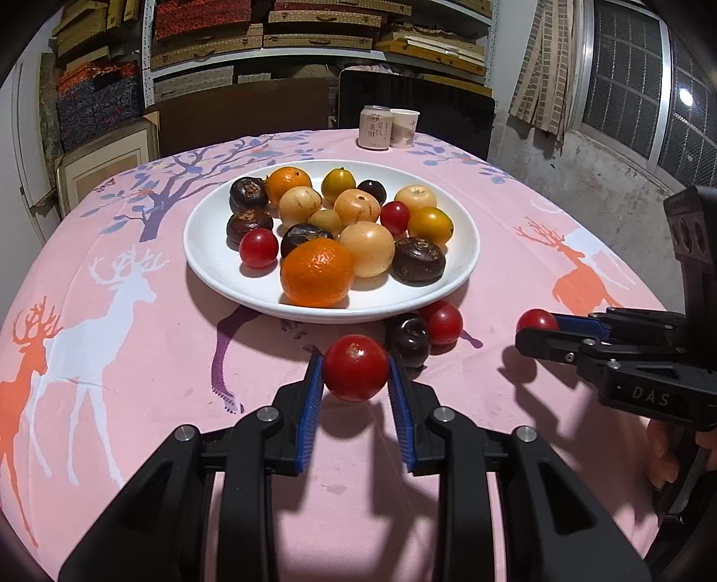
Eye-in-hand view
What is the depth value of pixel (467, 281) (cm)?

about 22.4 cm

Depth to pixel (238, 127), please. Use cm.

about 103.1 cm

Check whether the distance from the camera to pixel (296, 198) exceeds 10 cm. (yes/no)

yes

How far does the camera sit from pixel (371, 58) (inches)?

about 40.7 in

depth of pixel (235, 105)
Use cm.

about 96.1 cm

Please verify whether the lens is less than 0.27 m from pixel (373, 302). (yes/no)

yes

